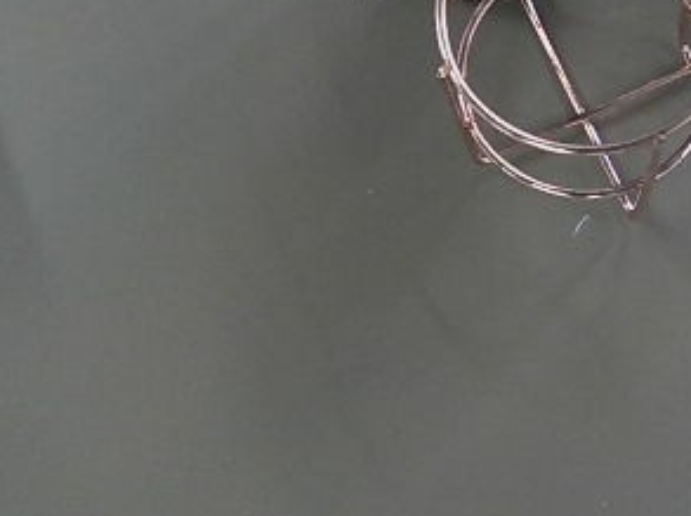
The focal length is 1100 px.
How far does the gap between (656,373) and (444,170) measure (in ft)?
0.360

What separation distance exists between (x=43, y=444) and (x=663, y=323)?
23.8 cm

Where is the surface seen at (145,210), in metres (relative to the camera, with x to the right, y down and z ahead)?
(-0.079, -0.019, 0.442)

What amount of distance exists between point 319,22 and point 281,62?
0.88 inches

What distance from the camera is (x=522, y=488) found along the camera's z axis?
0.396 metres

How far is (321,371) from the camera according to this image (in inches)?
16.44

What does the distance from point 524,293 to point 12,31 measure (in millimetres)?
240

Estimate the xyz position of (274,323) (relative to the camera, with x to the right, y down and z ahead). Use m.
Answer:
(-0.027, 0.025, 0.424)

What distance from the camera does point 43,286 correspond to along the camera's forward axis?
0.445 metres

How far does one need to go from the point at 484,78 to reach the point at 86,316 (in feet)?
0.594

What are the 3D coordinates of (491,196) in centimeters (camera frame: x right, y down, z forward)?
(5.6, -2.3, 41.5)

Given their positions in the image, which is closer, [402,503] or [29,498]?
[402,503]

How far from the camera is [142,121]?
44.9cm

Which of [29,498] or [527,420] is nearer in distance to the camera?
[527,420]

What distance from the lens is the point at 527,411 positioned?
1.312 ft

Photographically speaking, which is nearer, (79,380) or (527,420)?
(527,420)

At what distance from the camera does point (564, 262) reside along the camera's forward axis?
1.332ft

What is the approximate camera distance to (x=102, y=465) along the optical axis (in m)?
0.428

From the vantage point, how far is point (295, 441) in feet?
1.362

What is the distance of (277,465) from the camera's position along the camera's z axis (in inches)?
16.35
